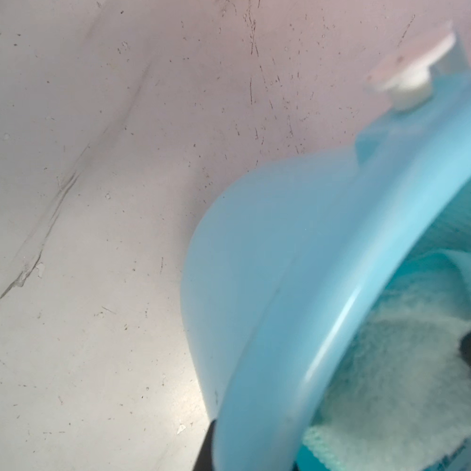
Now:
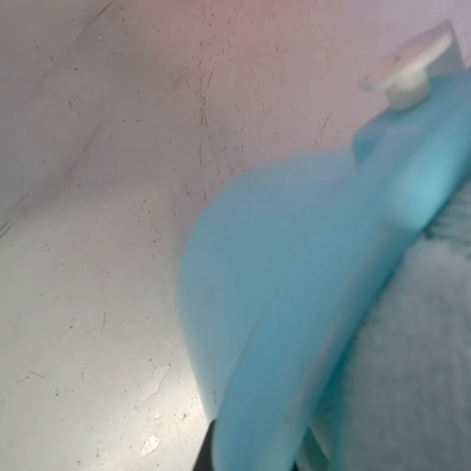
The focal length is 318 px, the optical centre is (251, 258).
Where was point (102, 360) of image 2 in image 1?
[162, 301]
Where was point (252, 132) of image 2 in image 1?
[310, 55]
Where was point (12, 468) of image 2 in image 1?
[96, 386]
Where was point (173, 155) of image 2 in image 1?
[221, 92]
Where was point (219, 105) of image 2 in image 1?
[271, 28]
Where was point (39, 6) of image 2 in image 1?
out of view
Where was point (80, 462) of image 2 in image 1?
[148, 388]
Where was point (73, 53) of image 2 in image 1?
out of view
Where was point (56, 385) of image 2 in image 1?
[125, 320]
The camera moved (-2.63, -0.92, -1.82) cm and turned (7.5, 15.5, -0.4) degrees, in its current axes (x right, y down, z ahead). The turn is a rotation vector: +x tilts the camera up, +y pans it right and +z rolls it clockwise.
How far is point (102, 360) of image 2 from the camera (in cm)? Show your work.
In image 1: (162, 301)
Lens distortion: small, but non-square pixels can throw off triangulation
Depth by eye ≈ 25.3 cm
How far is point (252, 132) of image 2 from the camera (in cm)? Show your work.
In image 1: (310, 55)
Lens distortion: small, but non-square pixels can throw off triangulation
Depth by eye ≈ 31.1 cm
